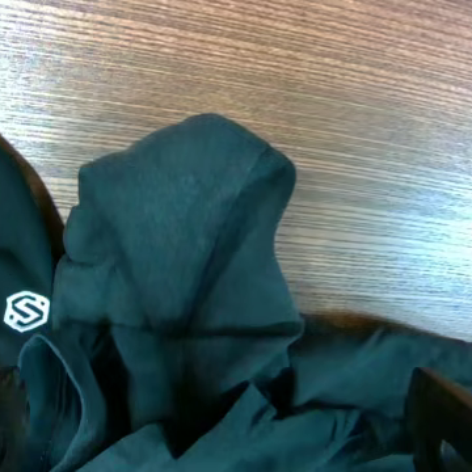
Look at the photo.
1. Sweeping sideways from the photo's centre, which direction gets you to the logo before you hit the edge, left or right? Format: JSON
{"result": "left"}
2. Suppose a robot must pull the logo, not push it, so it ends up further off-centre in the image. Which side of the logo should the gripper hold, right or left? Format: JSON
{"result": "left"}
